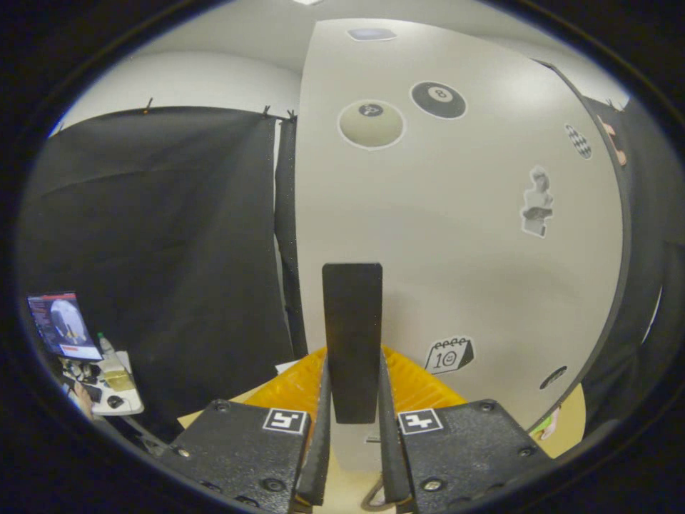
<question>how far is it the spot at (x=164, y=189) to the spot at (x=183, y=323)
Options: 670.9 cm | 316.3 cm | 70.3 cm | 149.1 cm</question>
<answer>70.3 cm</answer>
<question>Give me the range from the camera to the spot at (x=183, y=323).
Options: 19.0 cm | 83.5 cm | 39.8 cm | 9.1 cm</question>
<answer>83.5 cm</answer>
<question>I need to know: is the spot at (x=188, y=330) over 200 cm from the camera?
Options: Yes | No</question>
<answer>No</answer>
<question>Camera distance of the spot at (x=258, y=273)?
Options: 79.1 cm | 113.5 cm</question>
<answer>113.5 cm</answer>
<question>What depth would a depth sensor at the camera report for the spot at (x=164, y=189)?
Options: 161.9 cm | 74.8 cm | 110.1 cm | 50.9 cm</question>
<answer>74.8 cm</answer>
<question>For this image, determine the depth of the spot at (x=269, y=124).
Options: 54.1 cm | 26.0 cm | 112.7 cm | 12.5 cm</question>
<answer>112.7 cm</answer>
